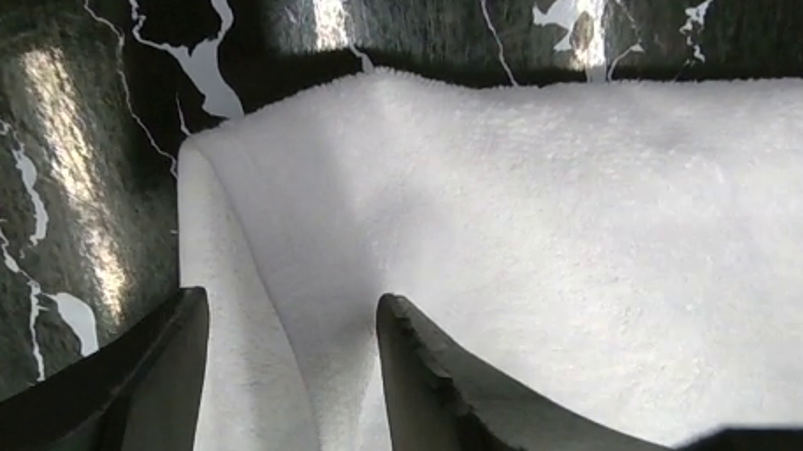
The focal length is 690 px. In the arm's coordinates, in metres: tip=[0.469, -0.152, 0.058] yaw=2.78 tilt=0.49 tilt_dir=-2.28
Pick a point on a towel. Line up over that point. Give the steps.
Towel: pixel (640, 246)
Going straight down, the gripper lands at: (282, 276)
Error right in the image ≈ 0.102 m
Error up in the image ≈ -0.003 m
Image right, in the arm's axes = (cos(yaw), sin(yaw)) = (cos(2.78), sin(2.78)) = (-0.935, 0.354)
Image up, in the arm's axes = (-sin(yaw), cos(yaw)) = (-0.354, -0.935)
Move = error right × image right + error up × image up = 0.102 × (-0.935, 0.354) + (-0.003) × (-0.354, -0.935) = (-0.094, 0.039) m
New position = tip + move = (0.469, -0.152) + (-0.094, 0.039) = (0.375, -0.113) m
Distance to move = √((-0.094)² + 0.039²) = 0.102 m
Lined up before moving (within 0.02 m)? 0.102 ≥ 0.02, so no
